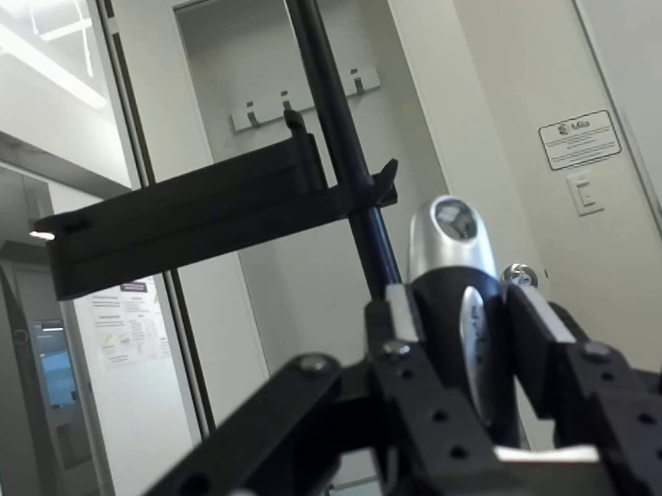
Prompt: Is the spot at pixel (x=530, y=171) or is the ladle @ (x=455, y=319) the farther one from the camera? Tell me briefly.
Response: Looks like the spot at pixel (x=530, y=171).

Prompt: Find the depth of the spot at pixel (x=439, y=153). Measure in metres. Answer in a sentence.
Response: It's about 1.50m away.

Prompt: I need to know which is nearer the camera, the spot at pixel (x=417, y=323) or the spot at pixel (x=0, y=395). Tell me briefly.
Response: Going with the spot at pixel (x=417, y=323).

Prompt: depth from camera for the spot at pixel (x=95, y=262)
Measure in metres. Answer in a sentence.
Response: It's about 0.48m away.

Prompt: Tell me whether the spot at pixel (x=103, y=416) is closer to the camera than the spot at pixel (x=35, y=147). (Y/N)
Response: N

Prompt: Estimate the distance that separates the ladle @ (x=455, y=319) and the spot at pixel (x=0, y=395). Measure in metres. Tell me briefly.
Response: Straight line: 3.19m.

